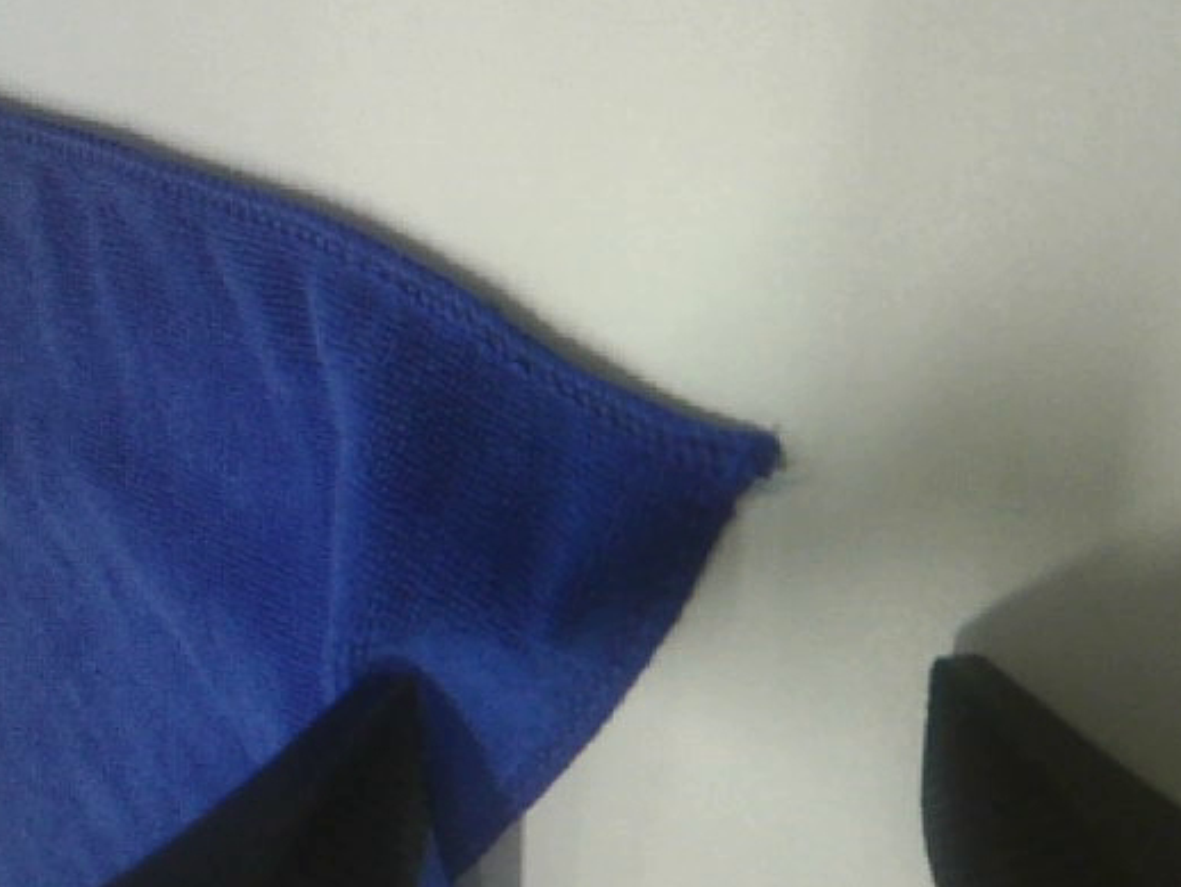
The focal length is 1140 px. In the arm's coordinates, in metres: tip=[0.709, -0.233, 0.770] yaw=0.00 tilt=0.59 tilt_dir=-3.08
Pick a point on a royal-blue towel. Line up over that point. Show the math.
Royal-blue towel: pixel (256, 466)
Spot straight below the gripper: (772, 644)
Error right in the picture ~ -0.086 m
Error up in the picture ~ 0.005 m
Picture right, in the arm's axes = (cos(yaw), sin(yaw)) = (cos(0.00), sin(0.00)) = (1.000, 0.000)
Picture up, in the arm's axes = (-sin(yaw), cos(yaw)) = (0.000, 1.000)
Move = error right * picture right + error up * picture up = -0.086 * (1.000, 0.000) + 0.005 * (0.000, 1.000) = (-0.086, 0.005) m
Goal = tip + move = (0.709, -0.233) + (-0.086, 0.005) = (0.623, -0.228) m
Length of the move = sqrt((-0.086)**2 + 0.005**2) = 0.086 m
Lined up before the move (within 0.02 m)? 0.086 >= 0.02, so no
